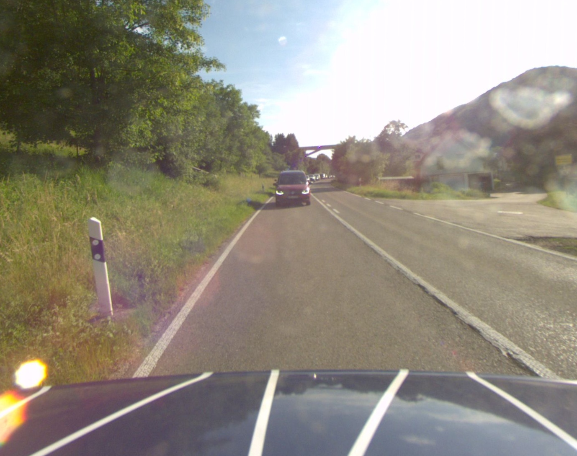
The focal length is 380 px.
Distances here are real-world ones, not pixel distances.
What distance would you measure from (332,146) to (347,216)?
61.0 metres

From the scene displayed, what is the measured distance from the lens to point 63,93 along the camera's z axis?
11572 millimetres

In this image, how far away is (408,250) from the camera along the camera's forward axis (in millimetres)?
8123

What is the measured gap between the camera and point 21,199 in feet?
27.4

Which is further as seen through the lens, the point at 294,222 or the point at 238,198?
the point at 238,198

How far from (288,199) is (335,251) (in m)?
10.3

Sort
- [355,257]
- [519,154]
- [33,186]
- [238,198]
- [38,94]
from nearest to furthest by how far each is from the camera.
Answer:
[355,257] < [33,186] < [38,94] < [238,198] < [519,154]

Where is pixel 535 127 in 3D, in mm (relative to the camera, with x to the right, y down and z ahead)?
(34514, -14142, 53200)

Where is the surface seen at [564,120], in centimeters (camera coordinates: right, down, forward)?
(3579, -1397, 4936)

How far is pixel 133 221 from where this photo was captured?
33.9 ft

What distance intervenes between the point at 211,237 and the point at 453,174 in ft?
140

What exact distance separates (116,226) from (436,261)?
747cm

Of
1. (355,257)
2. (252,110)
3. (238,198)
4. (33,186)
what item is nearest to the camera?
(355,257)

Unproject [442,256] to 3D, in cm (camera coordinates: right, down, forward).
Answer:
(295, 52, 754)

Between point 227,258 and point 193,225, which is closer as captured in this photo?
point 227,258

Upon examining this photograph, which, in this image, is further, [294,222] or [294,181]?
[294,181]

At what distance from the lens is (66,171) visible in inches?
488

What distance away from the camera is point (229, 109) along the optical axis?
42829mm

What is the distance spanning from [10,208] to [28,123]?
201 inches

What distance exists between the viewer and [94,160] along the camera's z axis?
14.9 meters

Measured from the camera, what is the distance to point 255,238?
1030 centimetres

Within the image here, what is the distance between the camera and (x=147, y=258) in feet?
22.5

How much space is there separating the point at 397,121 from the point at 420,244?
3771 centimetres
